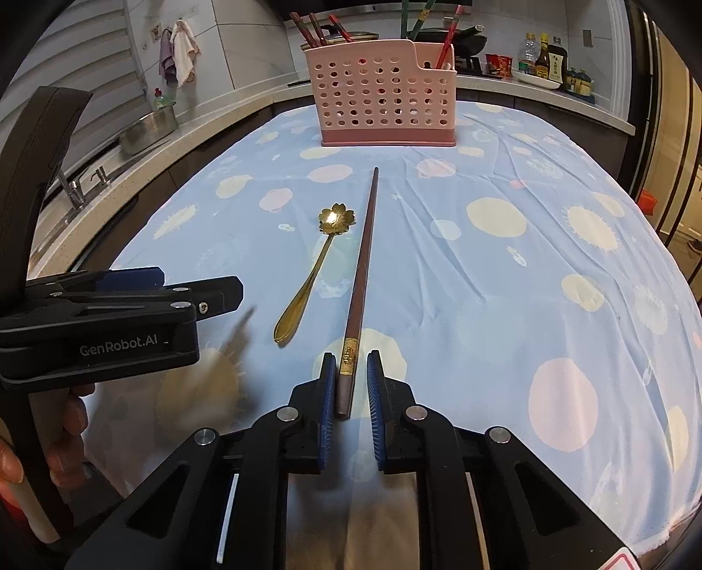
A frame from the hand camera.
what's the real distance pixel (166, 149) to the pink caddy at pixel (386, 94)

46 cm.

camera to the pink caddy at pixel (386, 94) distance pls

26 cm.

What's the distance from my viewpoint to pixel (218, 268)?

19 cm.

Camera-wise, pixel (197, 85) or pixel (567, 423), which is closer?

Pixel (567, 423).

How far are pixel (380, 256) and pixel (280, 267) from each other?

7 cm.

